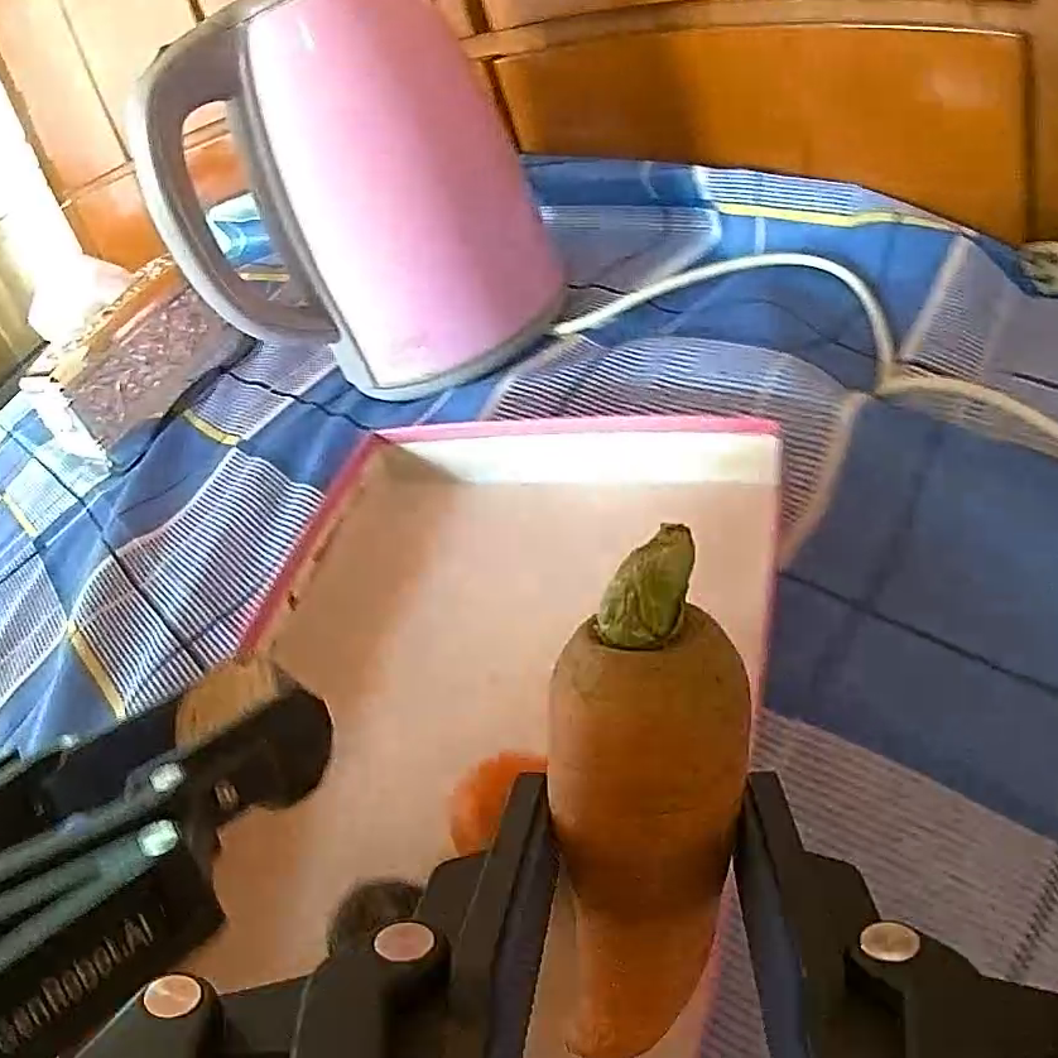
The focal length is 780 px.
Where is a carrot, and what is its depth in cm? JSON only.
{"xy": [649, 693], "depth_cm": 9.8}
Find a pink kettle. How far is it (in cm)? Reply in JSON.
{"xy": [383, 168], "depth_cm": 31.9}
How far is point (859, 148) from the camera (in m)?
0.393
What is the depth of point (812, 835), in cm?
21.3
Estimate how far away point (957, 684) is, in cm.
23.6
